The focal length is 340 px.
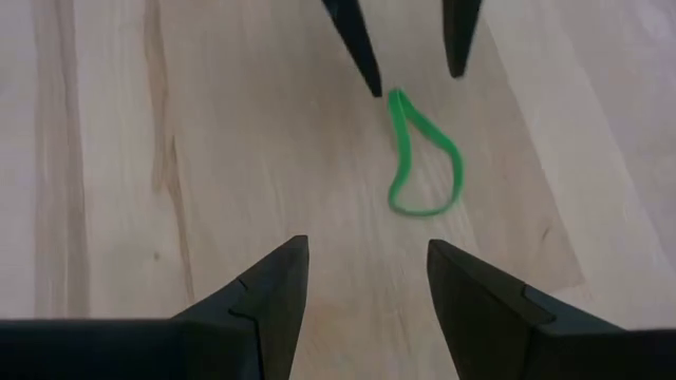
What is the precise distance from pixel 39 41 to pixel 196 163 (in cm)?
11.7

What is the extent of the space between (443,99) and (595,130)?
86 millimetres

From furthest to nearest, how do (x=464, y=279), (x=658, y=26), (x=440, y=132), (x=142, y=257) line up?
(x=658, y=26) > (x=440, y=132) > (x=142, y=257) > (x=464, y=279)

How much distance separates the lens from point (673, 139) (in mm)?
188

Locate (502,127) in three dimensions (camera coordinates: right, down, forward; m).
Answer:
(0.090, -0.035, 0.186)

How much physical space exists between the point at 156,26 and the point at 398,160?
157mm

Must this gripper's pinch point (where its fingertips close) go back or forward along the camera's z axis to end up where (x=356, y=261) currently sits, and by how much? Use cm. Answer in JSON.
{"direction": "forward", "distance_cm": 5.7}

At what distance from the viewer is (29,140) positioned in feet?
0.572

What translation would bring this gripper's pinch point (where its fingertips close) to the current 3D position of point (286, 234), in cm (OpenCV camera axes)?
(-3.6, 0.3, 5.9)

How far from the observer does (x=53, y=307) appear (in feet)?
0.511

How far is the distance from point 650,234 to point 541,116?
0.081 meters

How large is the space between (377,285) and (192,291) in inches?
3.45

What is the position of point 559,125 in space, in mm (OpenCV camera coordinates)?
(122, -37, 187)

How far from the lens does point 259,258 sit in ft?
0.541

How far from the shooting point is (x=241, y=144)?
0.178 m

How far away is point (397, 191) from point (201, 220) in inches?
3.91

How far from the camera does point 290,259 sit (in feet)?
0.278

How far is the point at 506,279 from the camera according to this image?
0.077m

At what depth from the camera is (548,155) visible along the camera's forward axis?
0.183m

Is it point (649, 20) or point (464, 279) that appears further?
point (649, 20)

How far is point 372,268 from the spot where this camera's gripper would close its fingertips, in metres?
0.060

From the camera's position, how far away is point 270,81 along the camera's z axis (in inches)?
7.38

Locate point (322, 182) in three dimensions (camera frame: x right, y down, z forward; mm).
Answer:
(-8, -5, 175)

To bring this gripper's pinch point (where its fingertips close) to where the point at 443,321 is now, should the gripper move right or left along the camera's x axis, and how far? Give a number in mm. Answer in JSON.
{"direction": "right", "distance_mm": 18}

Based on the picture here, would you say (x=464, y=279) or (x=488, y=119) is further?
(x=488, y=119)

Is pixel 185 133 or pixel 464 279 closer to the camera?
pixel 464 279

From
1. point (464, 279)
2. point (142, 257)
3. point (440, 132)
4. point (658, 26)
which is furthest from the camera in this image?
point (658, 26)
